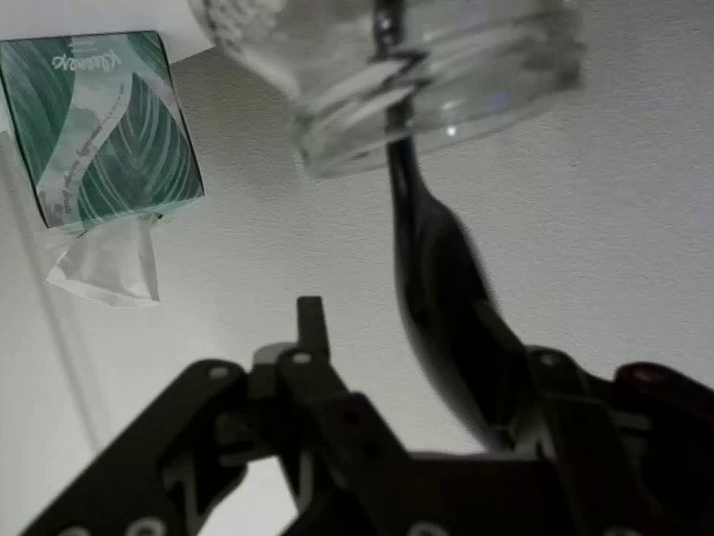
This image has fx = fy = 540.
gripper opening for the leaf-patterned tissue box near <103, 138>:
111 millimeters
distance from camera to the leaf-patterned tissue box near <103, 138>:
377 millimeters
